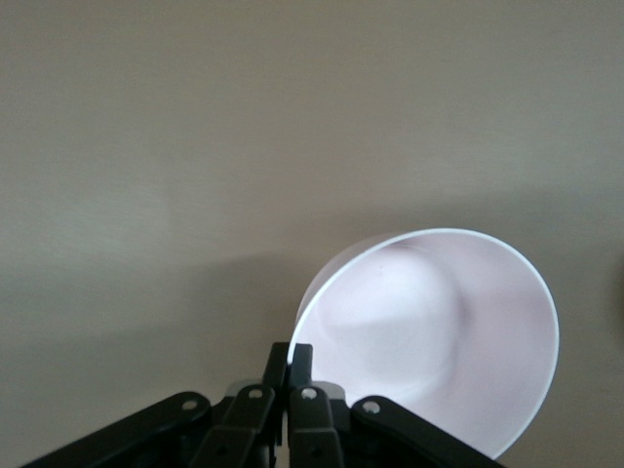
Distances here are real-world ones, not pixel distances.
Determine the distance from the spot at pixel (32, 63) to the spot at pixel (286, 379).
30.8 cm

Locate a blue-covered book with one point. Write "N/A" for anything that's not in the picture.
N/A

the depth at the spot at pixel (70, 135)?
28.6 cm

Any pink bowl in view?
yes

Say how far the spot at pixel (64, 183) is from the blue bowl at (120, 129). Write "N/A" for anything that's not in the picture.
N/A

